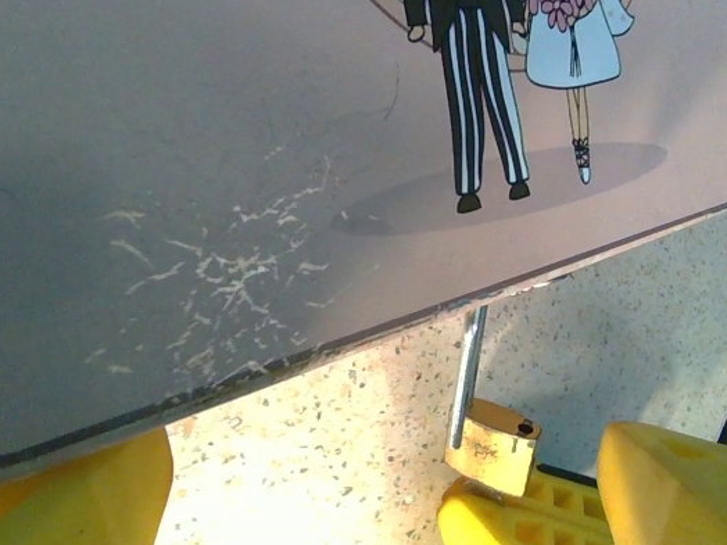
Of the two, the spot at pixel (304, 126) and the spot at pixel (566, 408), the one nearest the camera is the spot at pixel (304, 126).
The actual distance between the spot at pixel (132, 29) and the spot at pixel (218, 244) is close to 1.2 inches.
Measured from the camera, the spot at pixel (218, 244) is 3.1 inches away.
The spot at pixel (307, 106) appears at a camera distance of 3.4 inches.
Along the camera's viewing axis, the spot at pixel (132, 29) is 2.8 inches out.
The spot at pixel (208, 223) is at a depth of 3.0 inches.
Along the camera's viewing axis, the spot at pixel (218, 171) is 3.1 inches out.
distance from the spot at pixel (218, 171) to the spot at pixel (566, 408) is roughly 9.3 inches
